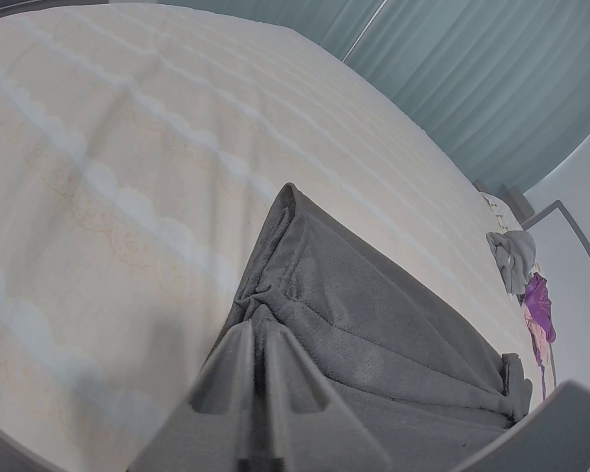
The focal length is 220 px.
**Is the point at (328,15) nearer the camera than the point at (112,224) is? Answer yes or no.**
no

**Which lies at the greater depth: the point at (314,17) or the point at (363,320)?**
the point at (314,17)

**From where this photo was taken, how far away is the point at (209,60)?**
22.4 cm

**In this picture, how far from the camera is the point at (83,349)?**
6.0 cm

